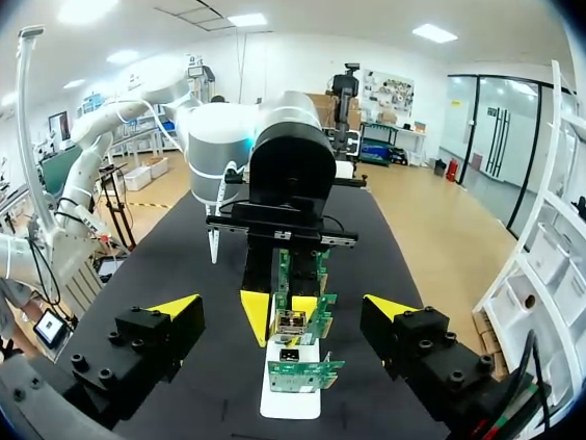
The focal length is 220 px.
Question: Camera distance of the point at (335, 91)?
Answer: 2.12 meters.

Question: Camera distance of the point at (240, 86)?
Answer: 3.69 meters.

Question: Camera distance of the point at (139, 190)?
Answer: 2.55 meters.

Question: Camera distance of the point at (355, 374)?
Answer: 0.25 meters.

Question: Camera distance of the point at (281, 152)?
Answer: 0.16 meters.

